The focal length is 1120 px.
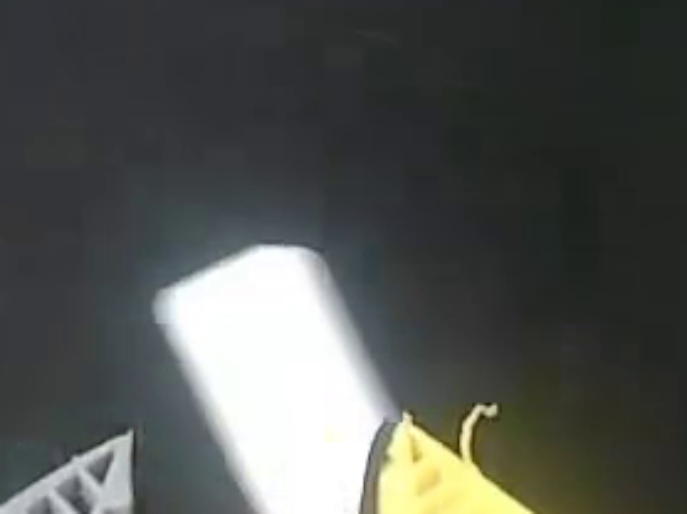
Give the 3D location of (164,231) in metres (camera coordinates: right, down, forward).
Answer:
(-0.032, -0.005, 0.202)

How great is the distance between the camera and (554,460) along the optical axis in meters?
0.199

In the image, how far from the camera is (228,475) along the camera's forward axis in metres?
0.194

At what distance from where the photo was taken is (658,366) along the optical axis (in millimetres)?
204

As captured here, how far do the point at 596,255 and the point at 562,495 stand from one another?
0.142 ft

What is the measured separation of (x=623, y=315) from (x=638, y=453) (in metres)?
0.025

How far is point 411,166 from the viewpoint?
208 millimetres

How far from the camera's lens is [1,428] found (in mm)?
193

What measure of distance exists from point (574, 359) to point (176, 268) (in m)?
0.073

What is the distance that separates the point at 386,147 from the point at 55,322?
0.223 feet

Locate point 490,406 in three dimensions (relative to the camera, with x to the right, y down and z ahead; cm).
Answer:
(2.6, 2.6, 20.0)

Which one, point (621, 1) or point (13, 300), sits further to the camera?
point (621, 1)

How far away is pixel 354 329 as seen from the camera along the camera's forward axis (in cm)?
20.1

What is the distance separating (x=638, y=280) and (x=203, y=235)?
0.258 ft

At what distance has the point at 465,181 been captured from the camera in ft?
0.682

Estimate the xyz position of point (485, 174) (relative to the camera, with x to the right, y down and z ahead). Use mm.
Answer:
(26, -15, 208)

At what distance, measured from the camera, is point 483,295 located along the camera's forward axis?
204 mm

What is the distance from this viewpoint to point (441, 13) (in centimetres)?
21.4

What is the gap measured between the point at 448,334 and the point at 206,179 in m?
0.052
